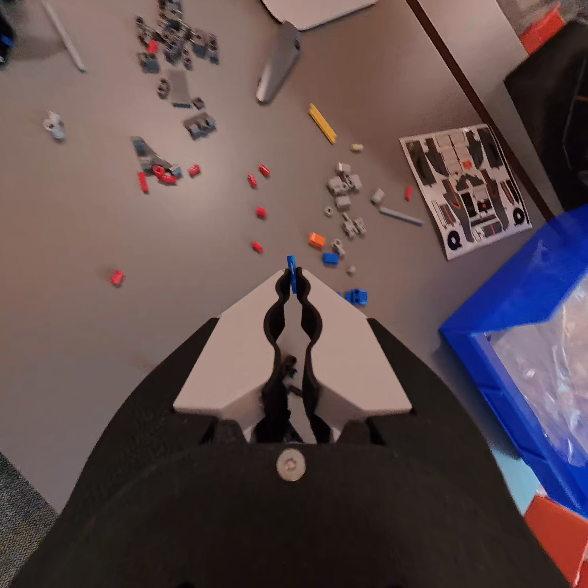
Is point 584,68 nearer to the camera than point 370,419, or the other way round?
point 370,419

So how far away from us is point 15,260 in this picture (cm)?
~17.2 centimetres

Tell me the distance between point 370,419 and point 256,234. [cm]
~19.2 centimetres

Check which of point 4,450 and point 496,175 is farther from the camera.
point 496,175

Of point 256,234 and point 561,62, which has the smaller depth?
point 256,234

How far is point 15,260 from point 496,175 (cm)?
~50.5 centimetres

